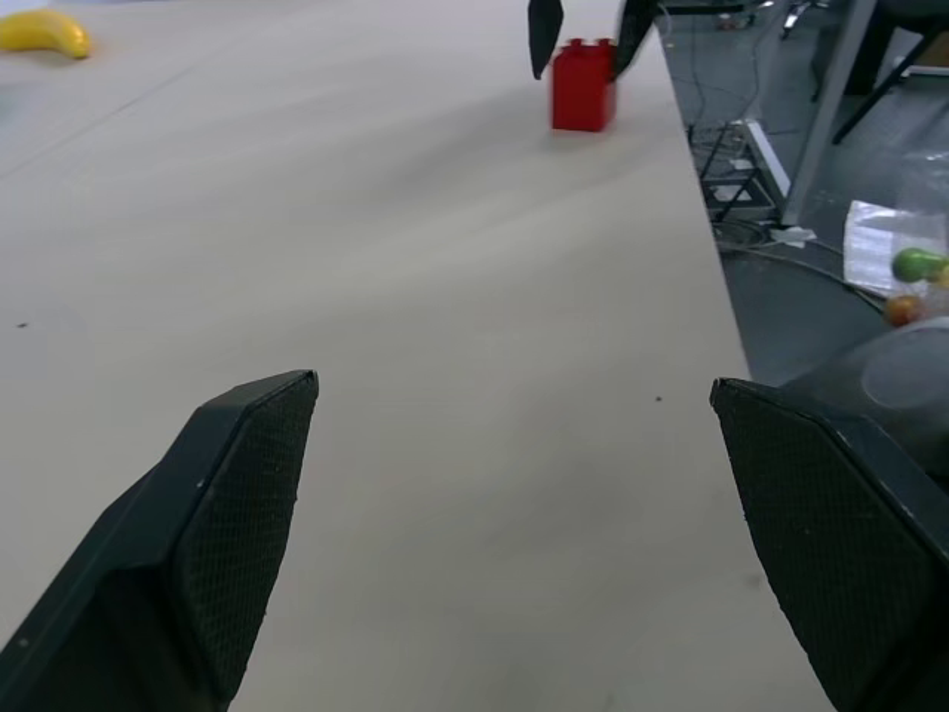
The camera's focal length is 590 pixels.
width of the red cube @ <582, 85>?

about 3.5 centimetres

